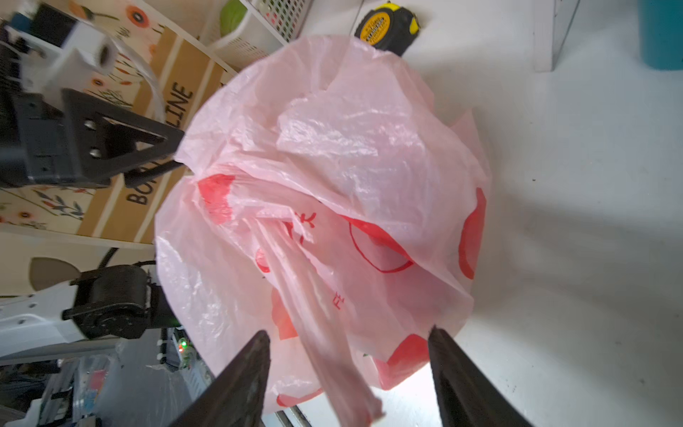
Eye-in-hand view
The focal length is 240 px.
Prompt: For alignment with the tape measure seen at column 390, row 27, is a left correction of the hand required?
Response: no

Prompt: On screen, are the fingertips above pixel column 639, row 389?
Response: yes

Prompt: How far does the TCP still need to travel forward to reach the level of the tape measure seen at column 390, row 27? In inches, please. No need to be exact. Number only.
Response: 11

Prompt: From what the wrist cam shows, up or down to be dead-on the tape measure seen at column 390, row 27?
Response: up

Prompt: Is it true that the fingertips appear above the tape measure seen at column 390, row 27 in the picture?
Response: no

